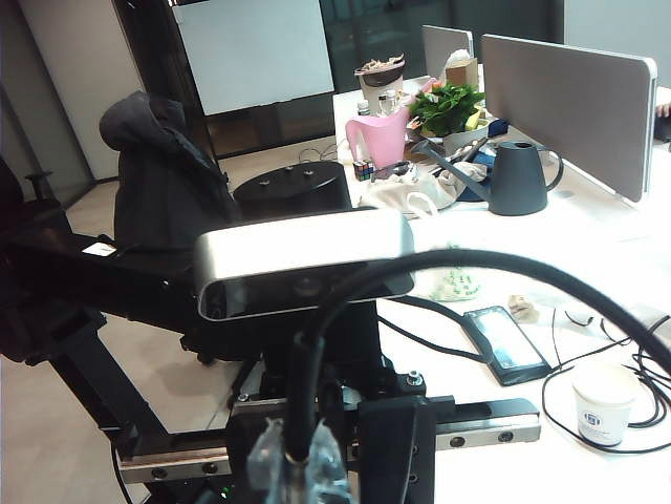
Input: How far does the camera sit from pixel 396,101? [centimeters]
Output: Roughly 200.0 centimeters.
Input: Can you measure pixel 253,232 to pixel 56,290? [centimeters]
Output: Roughly 34.2 centimeters.
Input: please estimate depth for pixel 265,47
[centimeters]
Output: Roughly 413.1 centimeters.
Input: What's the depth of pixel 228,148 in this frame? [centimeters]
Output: Roughly 474.8 centimeters.
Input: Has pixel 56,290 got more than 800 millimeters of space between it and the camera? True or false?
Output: False.
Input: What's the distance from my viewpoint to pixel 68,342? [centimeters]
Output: Roughly 45.3 centimeters.
